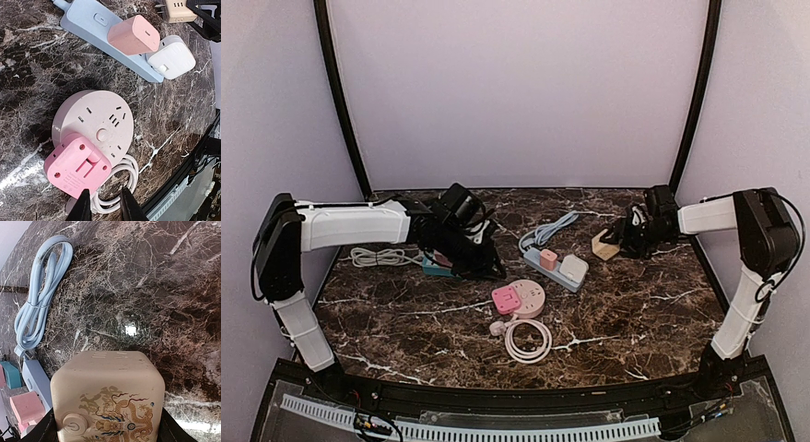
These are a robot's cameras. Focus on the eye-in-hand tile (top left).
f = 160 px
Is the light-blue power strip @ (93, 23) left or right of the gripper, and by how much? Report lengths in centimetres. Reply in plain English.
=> The side offset from the fingertips to the light-blue power strip @ (93, 23) works out to 1.3 centimetres left.
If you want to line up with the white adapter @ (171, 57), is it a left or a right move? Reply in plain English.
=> For alignment with the white adapter @ (171, 57), the direction of travel is right.
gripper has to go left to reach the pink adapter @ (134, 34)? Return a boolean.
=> false
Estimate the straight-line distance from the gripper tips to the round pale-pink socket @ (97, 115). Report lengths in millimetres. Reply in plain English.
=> Measured at the fingertips, my distance to the round pale-pink socket @ (97, 115) is 93 millimetres.
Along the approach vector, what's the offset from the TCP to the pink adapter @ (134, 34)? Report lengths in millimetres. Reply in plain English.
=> The gripper's remaining advance to be level with the pink adapter @ (134, 34) is 91 millimetres.
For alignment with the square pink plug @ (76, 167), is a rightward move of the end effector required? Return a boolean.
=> false
